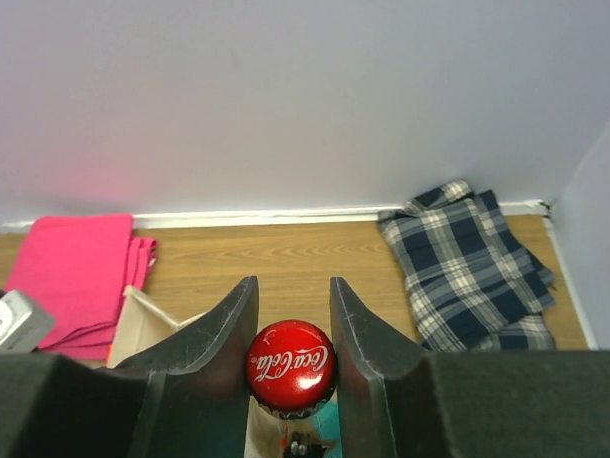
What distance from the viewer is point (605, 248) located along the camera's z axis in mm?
606

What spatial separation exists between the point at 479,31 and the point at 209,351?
1.750 feet

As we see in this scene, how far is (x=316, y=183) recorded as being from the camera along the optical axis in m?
0.725

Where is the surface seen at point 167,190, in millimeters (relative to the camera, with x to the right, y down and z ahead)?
(-265, -74, 761)

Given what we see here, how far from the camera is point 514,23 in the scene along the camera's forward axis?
0.468 metres

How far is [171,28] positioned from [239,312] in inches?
19.53

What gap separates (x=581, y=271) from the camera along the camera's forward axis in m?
0.658

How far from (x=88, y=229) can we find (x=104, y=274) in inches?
4.78

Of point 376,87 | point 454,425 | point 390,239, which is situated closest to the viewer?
point 454,425

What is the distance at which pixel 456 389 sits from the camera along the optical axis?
32 millimetres

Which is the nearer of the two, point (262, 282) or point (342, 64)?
point (342, 64)

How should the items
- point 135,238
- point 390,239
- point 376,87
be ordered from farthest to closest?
point 135,238
point 390,239
point 376,87

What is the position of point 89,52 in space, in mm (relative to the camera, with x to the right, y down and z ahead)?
(-287, -235, 524)

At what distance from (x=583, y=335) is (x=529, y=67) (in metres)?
0.407

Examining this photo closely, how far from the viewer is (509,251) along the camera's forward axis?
0.633 m

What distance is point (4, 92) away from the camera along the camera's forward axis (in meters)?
0.584

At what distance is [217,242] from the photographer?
0.766 m

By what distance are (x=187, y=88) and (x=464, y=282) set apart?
0.514 meters

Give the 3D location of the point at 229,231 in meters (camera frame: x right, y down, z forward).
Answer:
(-0.149, 0.005, 0.778)

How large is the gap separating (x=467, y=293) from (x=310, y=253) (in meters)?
0.278

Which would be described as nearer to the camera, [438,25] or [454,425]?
[454,425]

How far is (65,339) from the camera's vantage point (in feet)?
2.164

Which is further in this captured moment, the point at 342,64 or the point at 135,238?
the point at 135,238
